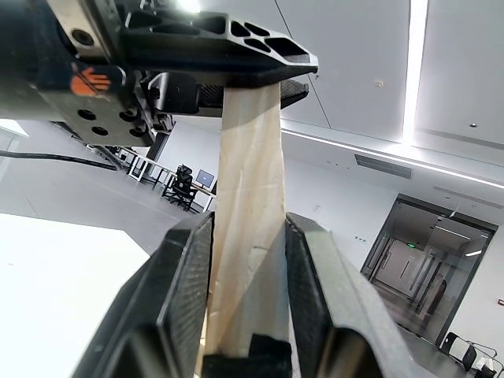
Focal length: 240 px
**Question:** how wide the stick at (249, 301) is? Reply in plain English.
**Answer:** About 1.0 inches.

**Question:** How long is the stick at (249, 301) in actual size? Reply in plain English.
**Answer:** Around 4.3 inches long.

